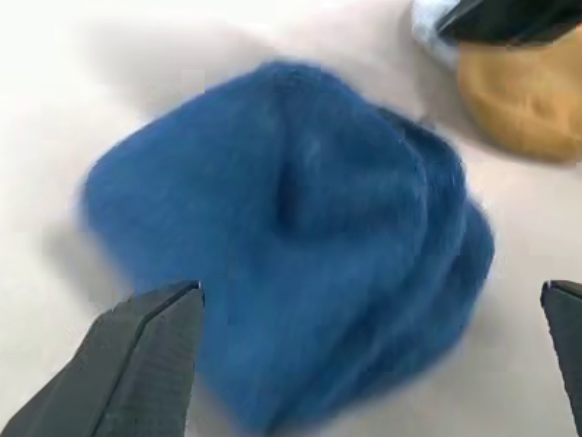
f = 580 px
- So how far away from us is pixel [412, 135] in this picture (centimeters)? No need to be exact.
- Pixel [412, 135] sits about 16 cm away.
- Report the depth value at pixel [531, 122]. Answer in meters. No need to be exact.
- Pixel [531, 122] sits about 0.23 m away.
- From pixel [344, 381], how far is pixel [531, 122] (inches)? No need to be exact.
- They're about 6 in apart.
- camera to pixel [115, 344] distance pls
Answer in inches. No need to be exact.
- Pixel [115, 344] sits about 3 in away.
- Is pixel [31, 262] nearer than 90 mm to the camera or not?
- no
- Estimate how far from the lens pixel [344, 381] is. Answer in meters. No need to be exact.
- Looks like 0.13 m.
